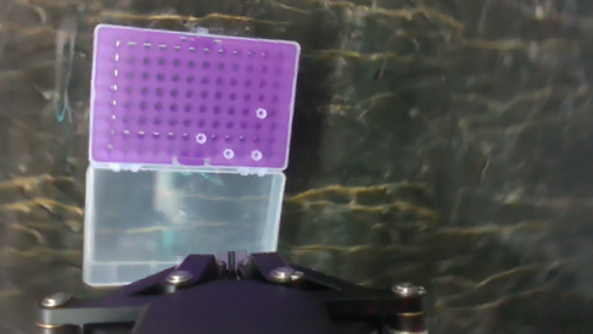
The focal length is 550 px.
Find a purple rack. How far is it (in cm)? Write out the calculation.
Pixel: (194, 90)
Edges: (92, 93), (292, 111)
Span in pixels = √((292 - 92)² + (111 - 93)²) = 201 px
True span ≈ 12.1 cm
Distance = focal length × true span / span in pixels = 550 × 12.1 / 201 = 33.1 cm
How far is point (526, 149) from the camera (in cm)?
43.0
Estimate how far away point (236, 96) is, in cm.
33.6
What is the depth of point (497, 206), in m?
0.434
